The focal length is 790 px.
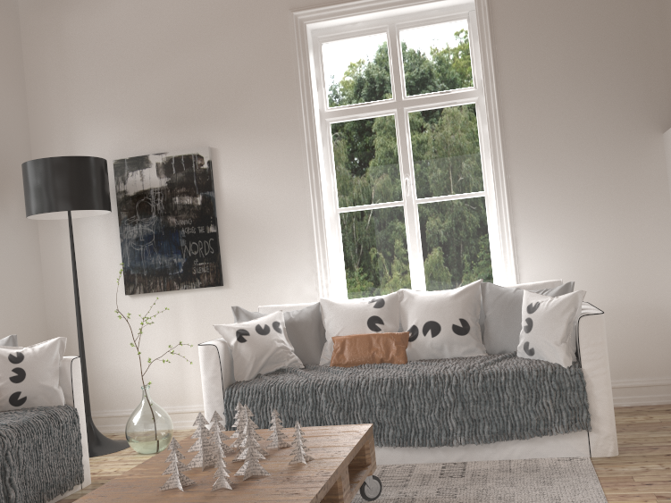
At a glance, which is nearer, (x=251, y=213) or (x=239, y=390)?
(x=239, y=390)

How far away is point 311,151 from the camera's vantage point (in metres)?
5.02

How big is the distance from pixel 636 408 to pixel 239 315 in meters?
2.29

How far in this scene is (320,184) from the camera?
198 inches

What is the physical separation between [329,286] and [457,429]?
1.61m

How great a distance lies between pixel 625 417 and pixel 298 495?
8.58 ft

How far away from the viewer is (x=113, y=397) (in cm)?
529

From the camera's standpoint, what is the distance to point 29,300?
5220 mm

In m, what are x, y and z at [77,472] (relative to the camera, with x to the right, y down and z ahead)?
(-1.23, 1.06, 3.76)

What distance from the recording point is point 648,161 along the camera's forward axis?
15.0 ft

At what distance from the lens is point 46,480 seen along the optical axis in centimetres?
350

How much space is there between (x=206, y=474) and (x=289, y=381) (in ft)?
4.15

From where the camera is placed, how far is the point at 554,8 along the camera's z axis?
4692mm

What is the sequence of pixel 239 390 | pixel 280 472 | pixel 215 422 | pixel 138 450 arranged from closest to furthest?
pixel 280 472 → pixel 215 422 → pixel 239 390 → pixel 138 450

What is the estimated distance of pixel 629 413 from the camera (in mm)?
4387

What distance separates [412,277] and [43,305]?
2515mm

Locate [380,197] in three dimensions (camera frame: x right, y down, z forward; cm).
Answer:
(29, -35, 512)

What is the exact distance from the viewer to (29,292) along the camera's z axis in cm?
524

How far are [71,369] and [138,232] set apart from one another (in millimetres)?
1538

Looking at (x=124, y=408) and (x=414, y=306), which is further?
(x=124, y=408)

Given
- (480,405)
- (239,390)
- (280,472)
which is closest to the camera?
(280,472)

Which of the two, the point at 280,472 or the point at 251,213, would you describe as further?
the point at 251,213

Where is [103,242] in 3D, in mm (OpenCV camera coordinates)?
(-1566, -60, 5308)
